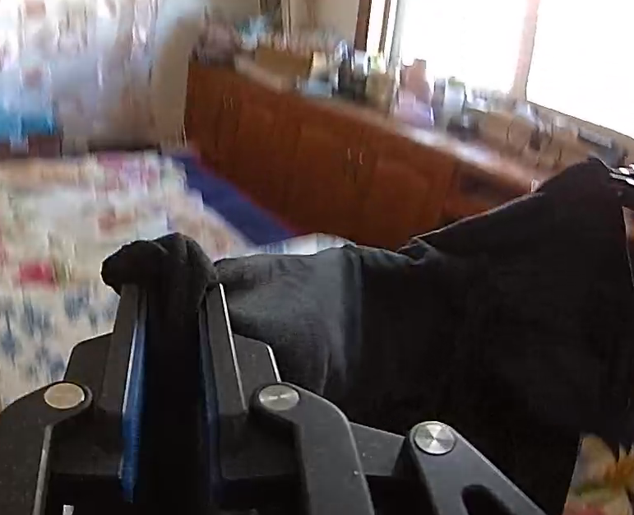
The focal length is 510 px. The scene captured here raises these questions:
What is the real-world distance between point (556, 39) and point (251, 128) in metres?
1.26

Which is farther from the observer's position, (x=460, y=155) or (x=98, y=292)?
(x=460, y=155)

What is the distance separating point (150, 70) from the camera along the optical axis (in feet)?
6.78

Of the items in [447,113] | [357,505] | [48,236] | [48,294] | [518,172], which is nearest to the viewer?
[357,505]

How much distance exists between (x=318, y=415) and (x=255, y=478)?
1.4cm

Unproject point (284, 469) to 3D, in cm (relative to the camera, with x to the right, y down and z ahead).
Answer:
(-0.3, 3.1, 7.1)

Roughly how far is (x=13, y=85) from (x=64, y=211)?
0.96 m

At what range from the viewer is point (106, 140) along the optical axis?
6.736 ft

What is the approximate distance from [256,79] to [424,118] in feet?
2.35

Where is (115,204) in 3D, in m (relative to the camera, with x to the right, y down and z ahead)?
(-0.518, -0.133, 1.243)

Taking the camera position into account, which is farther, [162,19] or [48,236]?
[162,19]

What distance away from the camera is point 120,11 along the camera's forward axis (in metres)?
1.83

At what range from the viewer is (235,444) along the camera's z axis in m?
0.07

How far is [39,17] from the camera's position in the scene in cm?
161.7

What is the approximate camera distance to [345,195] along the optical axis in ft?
5.83

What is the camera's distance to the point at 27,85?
1.72m

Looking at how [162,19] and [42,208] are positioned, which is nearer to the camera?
[42,208]

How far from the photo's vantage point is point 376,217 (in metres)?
1.71

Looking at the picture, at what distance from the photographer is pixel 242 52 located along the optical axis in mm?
2007

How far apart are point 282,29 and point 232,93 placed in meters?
0.40

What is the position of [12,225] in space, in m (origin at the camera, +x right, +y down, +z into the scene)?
(-0.691, -0.058, 1.023)

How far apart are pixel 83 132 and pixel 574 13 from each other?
79.82 inches

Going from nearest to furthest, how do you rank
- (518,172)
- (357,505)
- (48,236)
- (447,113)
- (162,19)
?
(357,505)
(48,236)
(518,172)
(447,113)
(162,19)
